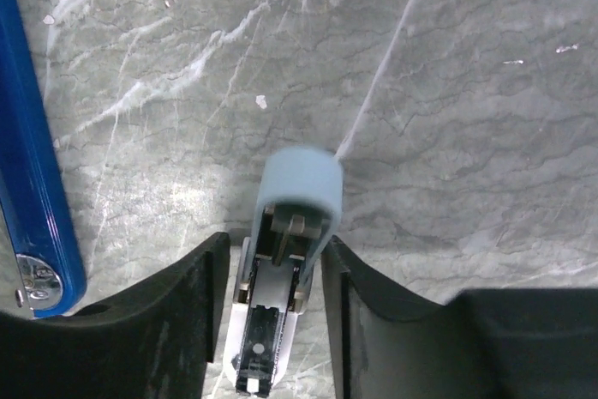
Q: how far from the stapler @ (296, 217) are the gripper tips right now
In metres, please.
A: About 0.030 m.
